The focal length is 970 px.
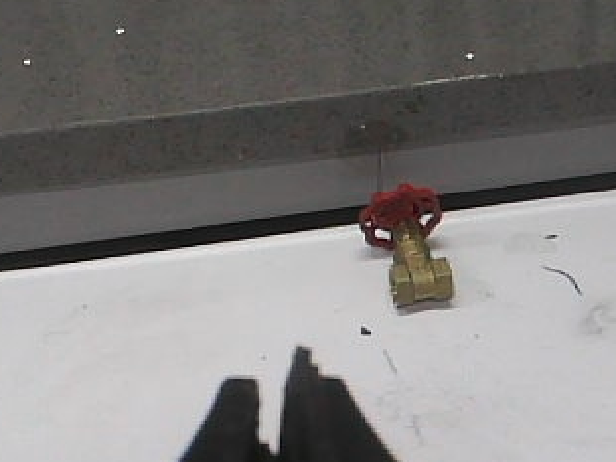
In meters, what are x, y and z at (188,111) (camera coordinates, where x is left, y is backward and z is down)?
(0.073, -0.588, -0.073)

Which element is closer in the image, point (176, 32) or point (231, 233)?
point (231, 233)

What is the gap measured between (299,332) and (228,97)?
15.5 centimetres

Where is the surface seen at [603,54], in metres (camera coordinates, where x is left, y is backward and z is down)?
(-0.184, -0.609, -0.110)

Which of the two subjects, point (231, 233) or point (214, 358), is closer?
point (214, 358)

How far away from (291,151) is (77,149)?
0.433 ft

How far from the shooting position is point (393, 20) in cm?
68.6

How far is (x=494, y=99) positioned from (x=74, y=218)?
10.91 inches

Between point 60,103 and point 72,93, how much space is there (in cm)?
1.6

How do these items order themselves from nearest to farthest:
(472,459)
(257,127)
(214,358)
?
(472,459), (214,358), (257,127)

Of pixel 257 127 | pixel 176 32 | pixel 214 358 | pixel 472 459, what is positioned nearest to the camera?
pixel 472 459

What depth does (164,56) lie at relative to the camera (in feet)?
2.18

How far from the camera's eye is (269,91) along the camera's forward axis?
603 millimetres

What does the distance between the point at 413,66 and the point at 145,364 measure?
0.827 ft

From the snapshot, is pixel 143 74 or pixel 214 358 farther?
pixel 143 74

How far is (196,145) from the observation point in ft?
1.96

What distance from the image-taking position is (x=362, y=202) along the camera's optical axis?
2.109ft

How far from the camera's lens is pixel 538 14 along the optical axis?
0.68m

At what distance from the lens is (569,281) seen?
574 mm

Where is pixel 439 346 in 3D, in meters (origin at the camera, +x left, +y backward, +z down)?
(-0.072, -0.533, 0.063)

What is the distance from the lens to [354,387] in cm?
50.9

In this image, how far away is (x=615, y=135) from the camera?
2.097 ft

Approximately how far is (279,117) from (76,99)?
132mm
